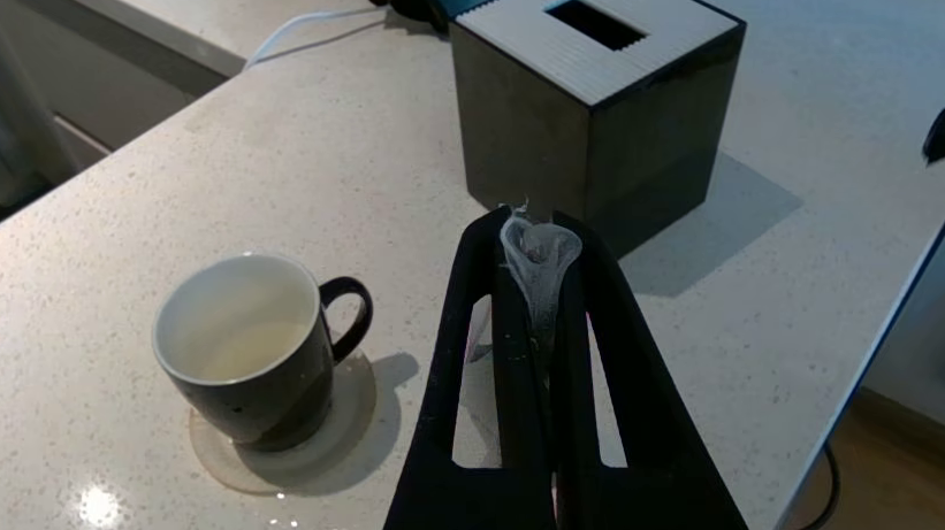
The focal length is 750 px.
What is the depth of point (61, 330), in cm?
51.9
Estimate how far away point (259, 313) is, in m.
0.416
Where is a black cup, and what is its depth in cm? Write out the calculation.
Position in the image: (249, 355)
Edges: (166, 299), (332, 379)
Size in the image = sqrt((332 - 166)**2 + (379 - 299)**2) = 184 px
True size ~ 10.0 cm
Depth = focal length * true size / size in the image = 750 * 10.0 / 184 = 40.8 cm
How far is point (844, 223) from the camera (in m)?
0.524
